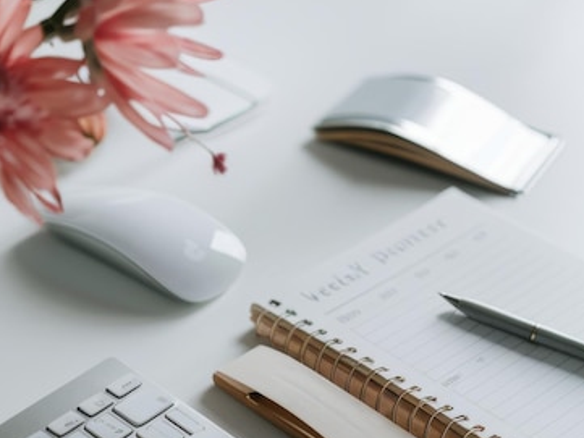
Depth-wise, which is further back, the point at (x=380, y=277) or the point at (x=241, y=91)? -> the point at (x=241, y=91)
What depth would a depth sensor at the camera report for the gold spiral binding @ (x=413, y=408)? No need to be exact. -> 87 centimetres
Determine whether the point at (x=50, y=400) is located at a distance greater than 40 centimetres from the camera. -> yes
